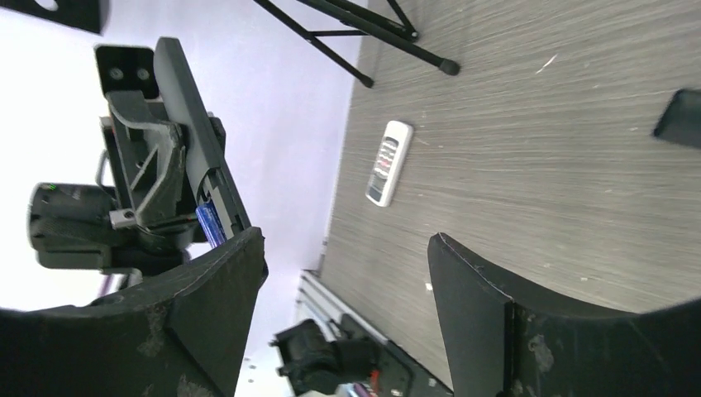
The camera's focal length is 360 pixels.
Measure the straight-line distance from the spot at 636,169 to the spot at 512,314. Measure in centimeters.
29.2
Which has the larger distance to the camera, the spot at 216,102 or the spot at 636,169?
spot at 216,102
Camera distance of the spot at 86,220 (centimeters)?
28.4
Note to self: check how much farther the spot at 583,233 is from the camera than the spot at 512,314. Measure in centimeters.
24.0
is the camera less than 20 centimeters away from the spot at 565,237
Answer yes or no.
no
